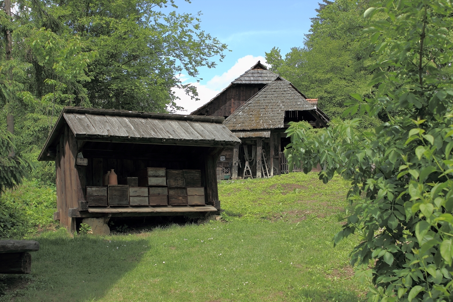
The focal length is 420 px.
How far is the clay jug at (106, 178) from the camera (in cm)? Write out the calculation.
Endpoints: (107, 171), (105, 185)
Physical span ≈ 38.9 cm
Span in pixels = √((107 − 105)² + (185 − 171)²) = 14 px
Distance from the camera = focal length × physical span / span in pixels = 420 × 38.9 / 14 = 1167.0 cm
